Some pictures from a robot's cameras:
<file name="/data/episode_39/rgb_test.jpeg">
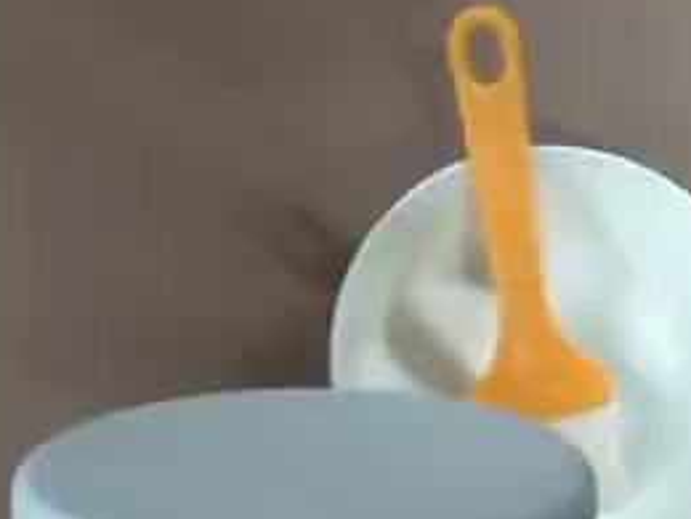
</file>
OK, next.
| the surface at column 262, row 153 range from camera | 32.6 cm. |
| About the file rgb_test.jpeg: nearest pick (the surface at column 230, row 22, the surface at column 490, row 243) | The surface at column 490, row 243. |
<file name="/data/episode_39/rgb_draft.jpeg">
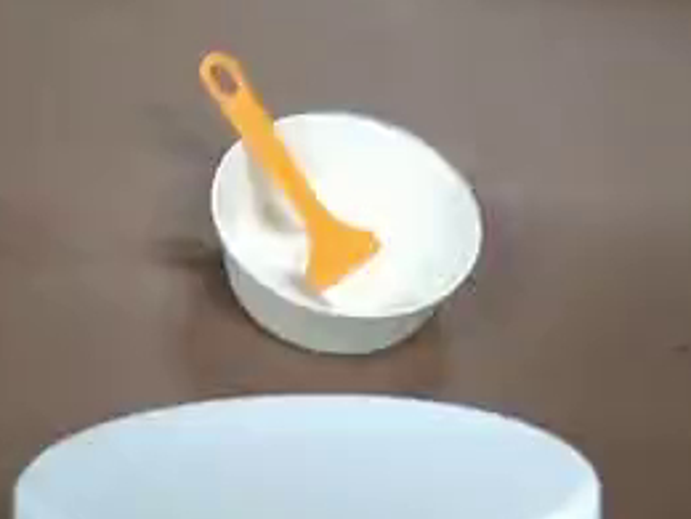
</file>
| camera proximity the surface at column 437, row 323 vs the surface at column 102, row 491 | The surface at column 102, row 491. |
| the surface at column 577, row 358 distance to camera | 47.9 cm. |
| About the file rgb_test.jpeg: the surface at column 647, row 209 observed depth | 28.1 cm. |
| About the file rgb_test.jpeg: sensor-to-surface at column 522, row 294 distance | 27.8 cm. |
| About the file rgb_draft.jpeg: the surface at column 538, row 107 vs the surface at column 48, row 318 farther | The surface at column 538, row 107. |
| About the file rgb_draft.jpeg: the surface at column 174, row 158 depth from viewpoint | 51.5 cm. |
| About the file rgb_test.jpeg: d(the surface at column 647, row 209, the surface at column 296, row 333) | 10.7 cm. |
